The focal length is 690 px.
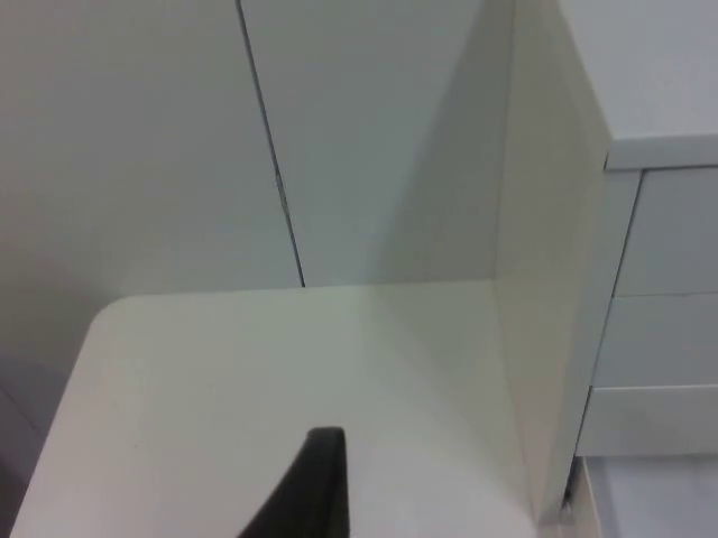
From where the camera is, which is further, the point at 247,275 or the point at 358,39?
the point at 247,275

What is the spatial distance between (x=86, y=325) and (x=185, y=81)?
355 mm

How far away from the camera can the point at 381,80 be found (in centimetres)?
54.9

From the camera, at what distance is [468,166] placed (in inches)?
23.97

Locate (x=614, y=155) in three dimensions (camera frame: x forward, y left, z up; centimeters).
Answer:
(27.5, -10.0, 5.0)

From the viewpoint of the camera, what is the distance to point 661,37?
0.323 metres

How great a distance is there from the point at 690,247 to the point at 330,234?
406 mm

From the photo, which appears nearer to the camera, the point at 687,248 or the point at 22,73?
the point at 687,248

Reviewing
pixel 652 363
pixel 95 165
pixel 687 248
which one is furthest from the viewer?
pixel 95 165

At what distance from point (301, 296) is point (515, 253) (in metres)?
0.260

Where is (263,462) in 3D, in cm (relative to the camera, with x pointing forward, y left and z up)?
(58.5, 8.5, -15.3)

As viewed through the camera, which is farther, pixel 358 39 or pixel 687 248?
pixel 358 39

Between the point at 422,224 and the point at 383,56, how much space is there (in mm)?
180

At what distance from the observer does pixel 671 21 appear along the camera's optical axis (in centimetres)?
33.4

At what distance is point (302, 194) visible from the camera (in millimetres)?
636

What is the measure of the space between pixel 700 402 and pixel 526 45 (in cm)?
24.9

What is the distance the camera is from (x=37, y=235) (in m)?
0.683

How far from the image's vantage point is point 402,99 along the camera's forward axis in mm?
560

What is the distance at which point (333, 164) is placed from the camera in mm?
611

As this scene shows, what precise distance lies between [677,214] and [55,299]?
2.150 feet

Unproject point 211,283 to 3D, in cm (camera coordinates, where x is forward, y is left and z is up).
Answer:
(72.9, 16.1, -0.1)

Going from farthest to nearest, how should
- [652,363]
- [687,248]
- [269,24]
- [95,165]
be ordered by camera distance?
[95,165], [269,24], [652,363], [687,248]

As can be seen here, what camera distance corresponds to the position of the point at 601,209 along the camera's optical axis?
0.295 meters
